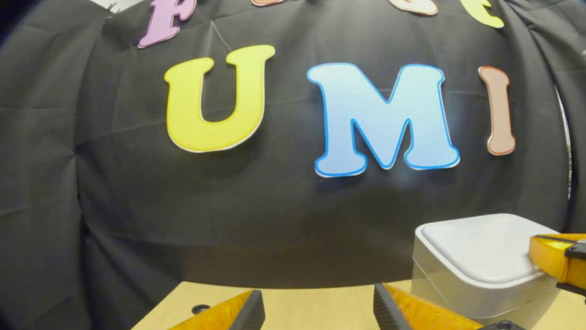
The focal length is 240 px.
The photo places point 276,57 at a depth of 605 mm.
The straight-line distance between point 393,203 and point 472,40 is 703 mm.
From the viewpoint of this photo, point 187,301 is 519 mm away.
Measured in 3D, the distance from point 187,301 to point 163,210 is 304 mm.
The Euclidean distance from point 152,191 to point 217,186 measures 221 mm.
